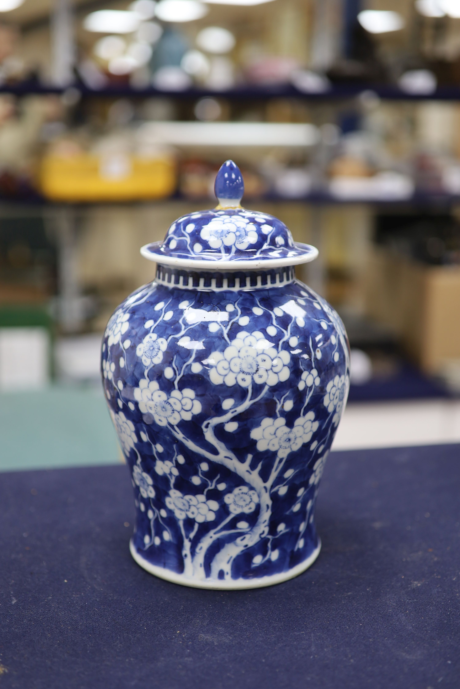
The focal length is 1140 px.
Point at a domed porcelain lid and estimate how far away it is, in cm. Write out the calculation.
Location: (229, 235)
Opposite edges: (143, 246), (317, 250)
Span in pixels = √((317 - 143)² + (250 - 246)²) = 174 px
True span ≈ 12.2 cm
Depth = focal length · true span / span in pixels = 1140 · 12.2 / 174 = 79.9 cm
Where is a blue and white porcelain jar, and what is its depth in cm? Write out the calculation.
Location: (226, 398)
Opposite edges: (223, 588), (230, 160)
Span in pixels = √((230 - 223)² + (588 - 160)²) = 428 px
True span ≈ 29.8 cm
Depth = focal length · true span / span in pixels = 1140 · 29.8 / 428 = 79.4 cm
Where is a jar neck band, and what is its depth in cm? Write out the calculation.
Location: (224, 279)
Opposite edges: (155, 279), (293, 279)
Span in pixels = 293 - 155 = 138 px
True span ≈ 9.6 cm
Depth = focal length · true span / span in pixels = 1140 · 9.6 / 138 = 79.3 cm
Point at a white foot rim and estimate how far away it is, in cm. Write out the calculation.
Location: (221, 581)
Opposite edges: (138, 563), (307, 568)
Span in pixels = √((307 - 138)² + (568 - 563)²) = 169 px
True span ≈ 12.4 cm
Depth = focal length · true span / span in pixels = 1140 · 12.4 / 169 = 83.6 cm
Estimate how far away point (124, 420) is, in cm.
81.2
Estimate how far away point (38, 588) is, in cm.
82.5
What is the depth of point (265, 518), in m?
0.82
